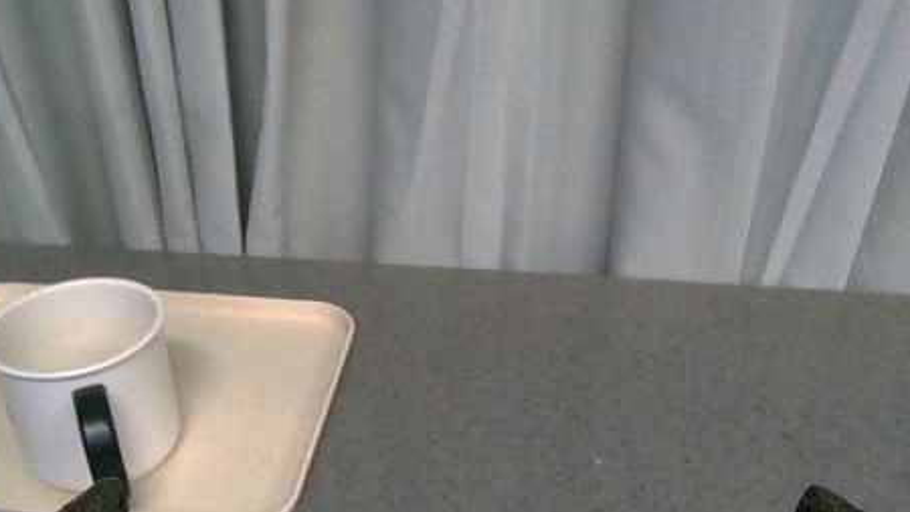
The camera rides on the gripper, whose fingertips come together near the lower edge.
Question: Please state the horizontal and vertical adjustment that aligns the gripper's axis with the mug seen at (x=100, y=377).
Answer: 6.1 in left; 5.9 in down

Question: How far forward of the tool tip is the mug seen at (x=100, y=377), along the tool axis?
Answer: Around 10.1 in

